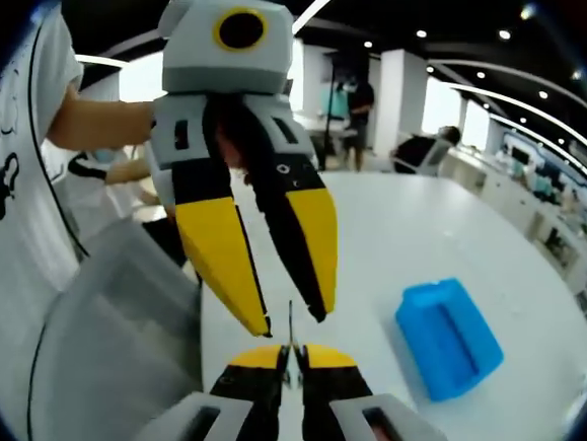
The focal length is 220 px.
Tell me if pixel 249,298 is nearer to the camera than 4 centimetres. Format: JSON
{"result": false}

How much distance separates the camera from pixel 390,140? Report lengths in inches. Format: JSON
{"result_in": 134.4}

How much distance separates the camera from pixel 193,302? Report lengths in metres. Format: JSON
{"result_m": 0.290}

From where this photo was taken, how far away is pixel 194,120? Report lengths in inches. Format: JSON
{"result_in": 3.4}

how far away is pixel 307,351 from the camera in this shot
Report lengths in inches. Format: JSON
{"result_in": 3.5}

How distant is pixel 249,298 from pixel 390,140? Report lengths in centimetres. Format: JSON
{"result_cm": 406.2}

